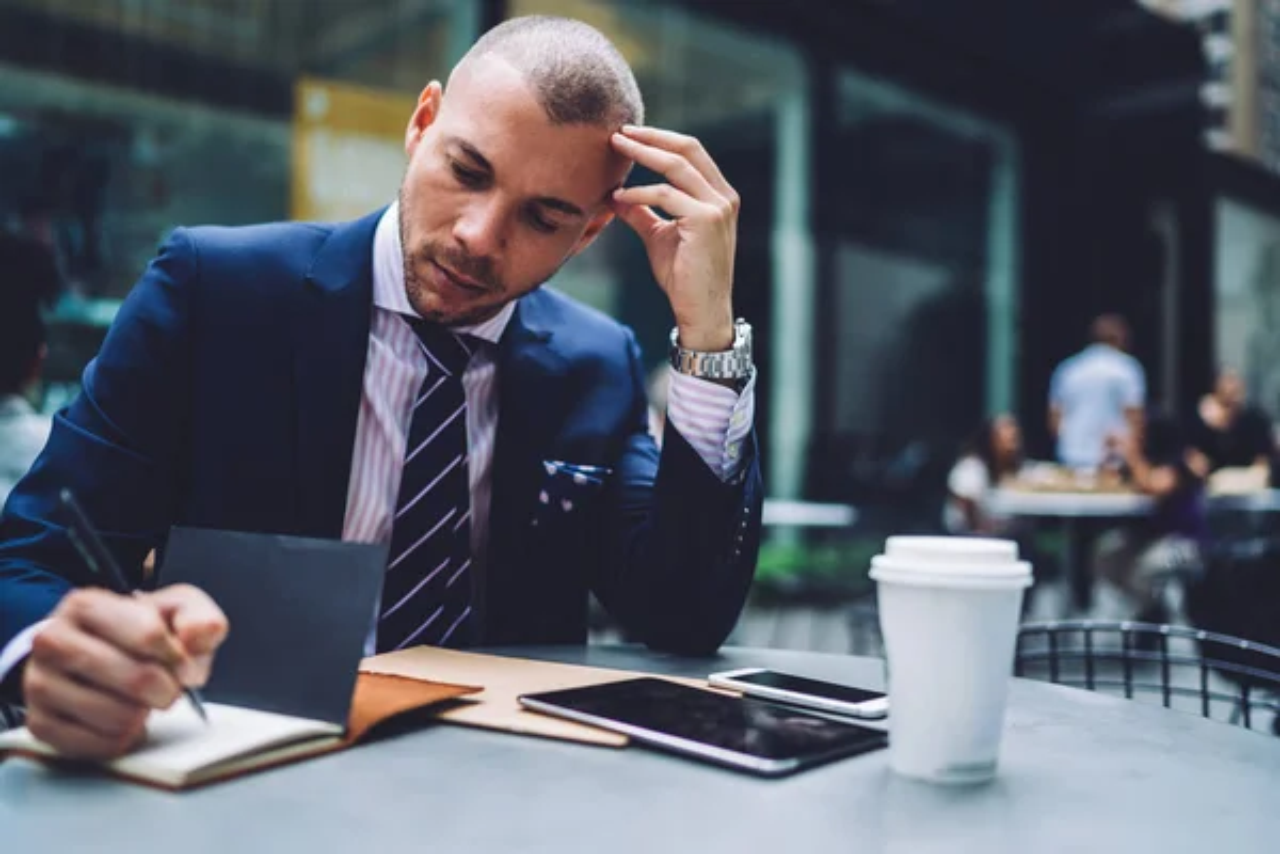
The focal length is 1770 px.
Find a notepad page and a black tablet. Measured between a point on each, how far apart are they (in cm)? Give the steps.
Notepad page: pixel (212, 739), depth ≈ 99.0 cm
Black tablet: pixel (709, 724), depth ≈ 107.6 cm
Offset across the image ≈ 28.2 cm
Depth offset = 107.6 - 99.0 = 8.6 cm
Straight-line distance = √(offset across the image² + depth offset²) = √(28.2² + 8.6²) = 29.5 cm
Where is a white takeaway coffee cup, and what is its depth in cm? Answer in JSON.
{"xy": [948, 652], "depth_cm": 98.3}
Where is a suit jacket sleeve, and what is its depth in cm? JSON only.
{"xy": [679, 536], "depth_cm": 145.0}
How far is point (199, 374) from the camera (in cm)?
141.8
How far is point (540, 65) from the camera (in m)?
1.387
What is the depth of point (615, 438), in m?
1.601
